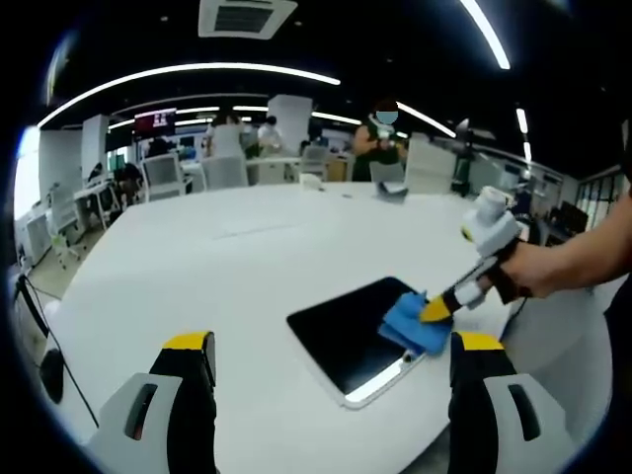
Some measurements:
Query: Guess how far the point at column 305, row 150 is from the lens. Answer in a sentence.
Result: The point at column 305, row 150 lies at roughly 2.854 metres from the camera.
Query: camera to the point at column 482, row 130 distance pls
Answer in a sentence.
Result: Measured from the camera, the point at column 482, row 130 is 3.733 metres away.
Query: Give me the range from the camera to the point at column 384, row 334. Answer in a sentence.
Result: Seen from the camera, the point at column 384, row 334 lies at a depth of 0.262 metres.
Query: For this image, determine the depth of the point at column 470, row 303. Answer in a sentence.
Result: The distance from the camera to the point at column 470, row 303 is 0.210 metres.
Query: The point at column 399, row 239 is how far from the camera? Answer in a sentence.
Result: The camera sees the point at column 399, row 239 at a depth of 0.580 metres.
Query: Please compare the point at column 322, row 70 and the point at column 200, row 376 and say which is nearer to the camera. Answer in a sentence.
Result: Between the point at column 322, row 70 and the point at column 200, row 376, the one more in the foreground is the point at column 200, row 376.
